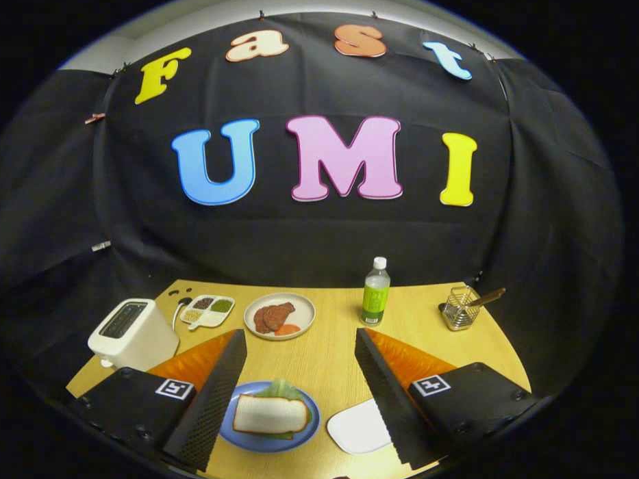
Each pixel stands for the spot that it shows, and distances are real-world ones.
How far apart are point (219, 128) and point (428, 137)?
0.72 m

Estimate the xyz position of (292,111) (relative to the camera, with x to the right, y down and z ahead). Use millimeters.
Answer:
(-77, -479, 613)

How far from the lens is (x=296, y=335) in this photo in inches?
20.43

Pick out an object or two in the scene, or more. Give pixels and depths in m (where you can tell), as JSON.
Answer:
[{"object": "wooden-handled utensil", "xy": [490, 298], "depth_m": 0.433}, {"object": "orange slice", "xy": [287, 330], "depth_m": 0.541}, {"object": "blue plate", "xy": [242, 437]}, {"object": "white tray", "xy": [357, 428]}, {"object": "white toaster", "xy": [132, 334], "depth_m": 0.286}, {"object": "wooden table", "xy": [331, 362], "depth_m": 0.442}]

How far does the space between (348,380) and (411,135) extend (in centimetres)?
82.0

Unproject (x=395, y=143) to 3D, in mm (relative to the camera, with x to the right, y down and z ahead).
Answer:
(253, -361, 645)

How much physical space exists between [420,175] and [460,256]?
1.364ft

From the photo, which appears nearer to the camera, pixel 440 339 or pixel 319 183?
pixel 440 339

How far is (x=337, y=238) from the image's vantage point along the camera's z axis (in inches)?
30.04

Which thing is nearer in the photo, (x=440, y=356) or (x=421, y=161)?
(x=440, y=356)

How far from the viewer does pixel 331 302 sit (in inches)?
26.84

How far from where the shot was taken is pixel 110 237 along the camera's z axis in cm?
72.2

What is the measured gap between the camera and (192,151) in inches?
25.89

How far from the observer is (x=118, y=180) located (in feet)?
2.25

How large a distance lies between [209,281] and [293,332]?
0.51m

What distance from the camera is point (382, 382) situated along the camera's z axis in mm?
86

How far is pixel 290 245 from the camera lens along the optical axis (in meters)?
0.77

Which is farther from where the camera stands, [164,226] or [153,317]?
[164,226]
